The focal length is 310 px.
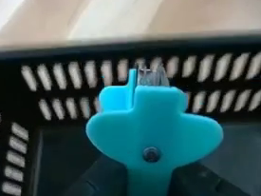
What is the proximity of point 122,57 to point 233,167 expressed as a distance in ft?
0.221

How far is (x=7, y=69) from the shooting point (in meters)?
0.114

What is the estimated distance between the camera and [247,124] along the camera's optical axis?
14.0 centimetres

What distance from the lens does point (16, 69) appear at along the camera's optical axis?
115mm

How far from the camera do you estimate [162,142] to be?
0.273 feet

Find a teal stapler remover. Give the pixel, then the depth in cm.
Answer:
[152,131], 8.3 cm

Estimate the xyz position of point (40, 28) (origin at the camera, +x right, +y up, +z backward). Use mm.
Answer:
(-51, 39, -171)

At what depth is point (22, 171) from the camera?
13.4 cm

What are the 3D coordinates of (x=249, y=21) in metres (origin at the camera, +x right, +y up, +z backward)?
(0.062, 0.040, -0.164)

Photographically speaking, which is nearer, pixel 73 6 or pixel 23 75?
pixel 23 75

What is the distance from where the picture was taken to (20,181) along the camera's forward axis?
13.3 cm

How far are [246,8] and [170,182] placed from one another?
0.394ft

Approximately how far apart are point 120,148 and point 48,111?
0.067 meters

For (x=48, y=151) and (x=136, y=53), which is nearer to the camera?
(x=136, y=53)

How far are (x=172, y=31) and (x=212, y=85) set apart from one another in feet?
0.162

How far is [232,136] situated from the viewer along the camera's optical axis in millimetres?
138

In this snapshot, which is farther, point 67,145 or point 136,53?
point 67,145

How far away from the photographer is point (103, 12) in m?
0.172
